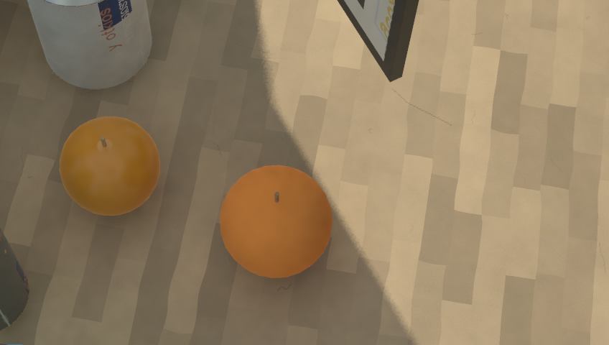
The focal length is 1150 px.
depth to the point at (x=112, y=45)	73.5 cm
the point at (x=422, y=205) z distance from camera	75.4 cm
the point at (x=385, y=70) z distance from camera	66.1 cm
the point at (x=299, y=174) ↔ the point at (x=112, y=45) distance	14.9 cm
